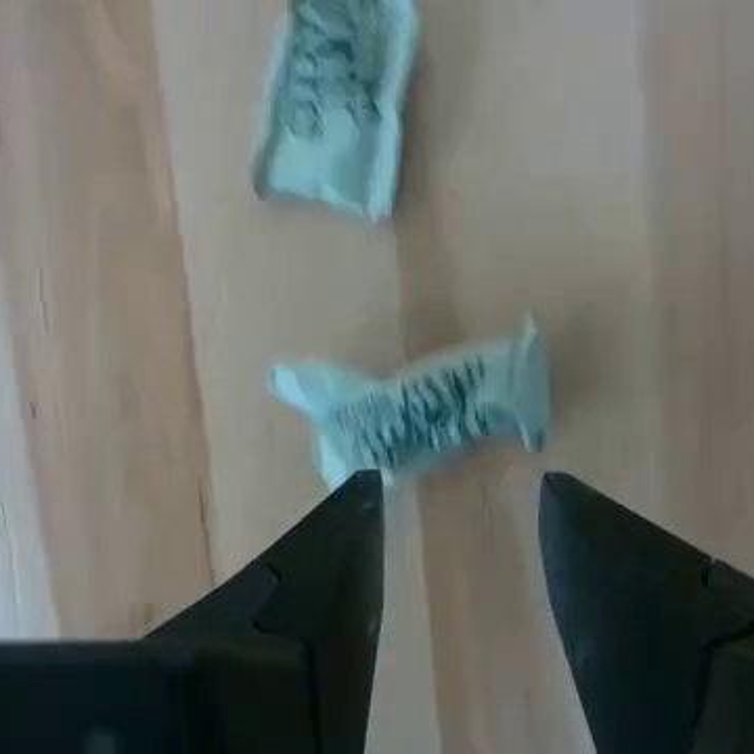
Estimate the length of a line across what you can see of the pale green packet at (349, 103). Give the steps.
Real span: about 2.5 cm
Endpoints: (267, 90), (400, 112)
Span in pixels = sqrt((400 - 267)^2 + (112 - 90)^2) = 135 px
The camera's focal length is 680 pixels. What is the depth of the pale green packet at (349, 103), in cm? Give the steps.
Depth = focal length * real span / span in pixels = 680 * 2.5 / 135 = 12.6 cm
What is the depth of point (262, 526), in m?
0.142
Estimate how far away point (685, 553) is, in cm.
7.6
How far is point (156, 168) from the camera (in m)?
0.135
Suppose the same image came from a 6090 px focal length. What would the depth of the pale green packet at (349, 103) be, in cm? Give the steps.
Depth = focal length * real span / span in pixels = 6090 * 2.5 / 135 = 112.8 cm
